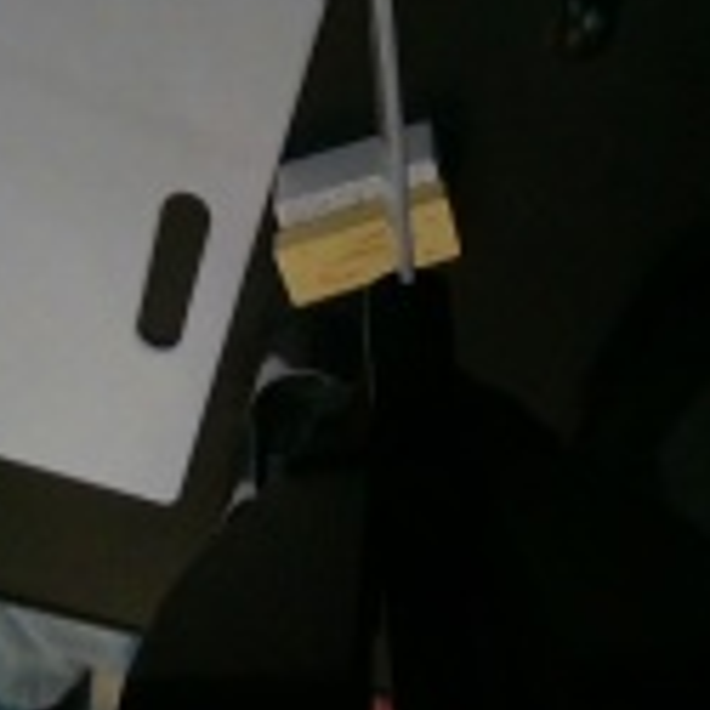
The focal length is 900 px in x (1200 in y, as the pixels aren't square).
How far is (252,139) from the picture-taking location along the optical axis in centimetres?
38.3

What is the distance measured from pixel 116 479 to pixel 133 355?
81mm

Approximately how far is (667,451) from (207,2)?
0.268 metres

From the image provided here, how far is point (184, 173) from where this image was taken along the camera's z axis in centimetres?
39.3

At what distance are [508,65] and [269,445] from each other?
0.177m

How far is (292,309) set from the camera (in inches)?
17.38

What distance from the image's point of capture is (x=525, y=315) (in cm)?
44.4

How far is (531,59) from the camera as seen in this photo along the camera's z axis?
14.23 inches

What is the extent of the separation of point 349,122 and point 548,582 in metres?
0.310

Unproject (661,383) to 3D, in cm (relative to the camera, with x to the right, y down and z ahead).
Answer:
(15.5, 1.1, 44.9)

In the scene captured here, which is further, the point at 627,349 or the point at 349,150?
the point at 627,349

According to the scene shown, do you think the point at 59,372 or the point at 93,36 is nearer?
the point at 93,36

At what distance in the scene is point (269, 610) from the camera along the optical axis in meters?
0.086

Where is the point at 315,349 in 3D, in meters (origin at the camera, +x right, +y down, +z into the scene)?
(-0.019, -0.002, 0.441)

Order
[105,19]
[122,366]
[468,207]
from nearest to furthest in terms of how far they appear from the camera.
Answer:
[105,19] → [468,207] → [122,366]

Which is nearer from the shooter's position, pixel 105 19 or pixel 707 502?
pixel 105 19

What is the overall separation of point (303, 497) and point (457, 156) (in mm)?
299

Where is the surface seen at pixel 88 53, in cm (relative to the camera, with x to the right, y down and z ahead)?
(-10.8, -9.2, 36.0)

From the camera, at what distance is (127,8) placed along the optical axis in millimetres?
349

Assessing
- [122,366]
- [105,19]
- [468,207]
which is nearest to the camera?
[105,19]

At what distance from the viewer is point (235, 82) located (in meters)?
0.367

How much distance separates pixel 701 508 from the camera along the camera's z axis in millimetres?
411

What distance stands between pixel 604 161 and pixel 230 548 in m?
0.328
